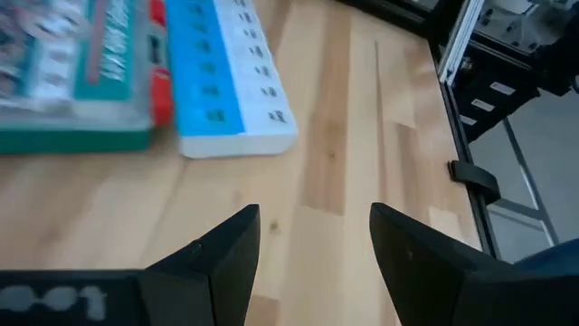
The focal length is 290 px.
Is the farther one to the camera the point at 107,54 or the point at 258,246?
the point at 107,54

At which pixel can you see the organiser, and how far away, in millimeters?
(230, 81), 243 millimeters

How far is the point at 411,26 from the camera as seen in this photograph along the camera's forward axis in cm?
47.7

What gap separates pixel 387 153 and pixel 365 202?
0.235 ft

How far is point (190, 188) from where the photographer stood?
213 mm

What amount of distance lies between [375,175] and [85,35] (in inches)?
10.05

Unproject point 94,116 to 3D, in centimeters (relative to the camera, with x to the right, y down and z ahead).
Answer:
(-12.2, -3.1, 18.0)

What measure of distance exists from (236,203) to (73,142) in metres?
0.112

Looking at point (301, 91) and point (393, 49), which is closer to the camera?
point (301, 91)

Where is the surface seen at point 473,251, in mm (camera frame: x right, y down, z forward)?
(43, 20, 69)

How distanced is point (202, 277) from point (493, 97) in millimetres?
643

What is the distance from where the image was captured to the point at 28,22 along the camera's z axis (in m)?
0.190

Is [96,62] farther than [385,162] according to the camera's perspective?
No

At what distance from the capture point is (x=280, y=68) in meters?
0.323

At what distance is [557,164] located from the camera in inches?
85.45

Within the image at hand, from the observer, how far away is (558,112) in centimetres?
266.7

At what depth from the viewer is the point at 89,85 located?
0.585ft

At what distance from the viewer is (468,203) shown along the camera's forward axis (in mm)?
299
